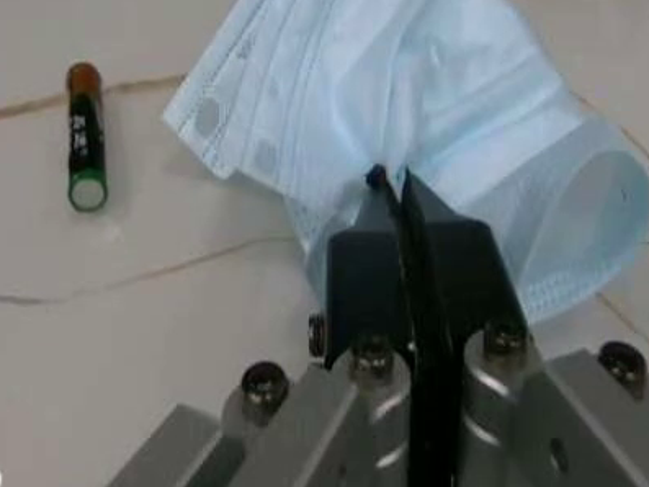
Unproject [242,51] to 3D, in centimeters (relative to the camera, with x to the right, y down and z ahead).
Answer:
(-2.2, -3.9, 14.3)

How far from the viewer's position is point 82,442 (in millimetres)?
104

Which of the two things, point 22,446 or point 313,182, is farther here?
point 313,182

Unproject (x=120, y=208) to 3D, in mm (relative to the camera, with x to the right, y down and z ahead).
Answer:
(-52, -7, 135)

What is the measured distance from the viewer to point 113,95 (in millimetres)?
160

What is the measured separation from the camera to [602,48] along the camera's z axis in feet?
0.484

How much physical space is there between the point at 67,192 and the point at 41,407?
4.8cm

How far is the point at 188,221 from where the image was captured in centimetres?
13.1

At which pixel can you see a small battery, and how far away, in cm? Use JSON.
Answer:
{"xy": [85, 136], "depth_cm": 14.2}

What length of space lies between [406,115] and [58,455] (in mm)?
96

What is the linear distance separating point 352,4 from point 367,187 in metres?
0.040

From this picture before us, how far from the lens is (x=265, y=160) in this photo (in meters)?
0.139

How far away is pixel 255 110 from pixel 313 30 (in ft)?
0.073

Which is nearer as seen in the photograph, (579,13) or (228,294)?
(228,294)

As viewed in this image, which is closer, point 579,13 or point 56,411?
point 56,411

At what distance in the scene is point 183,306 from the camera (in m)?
0.118

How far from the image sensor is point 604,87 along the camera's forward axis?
13.9 cm

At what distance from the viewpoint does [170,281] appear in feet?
0.398
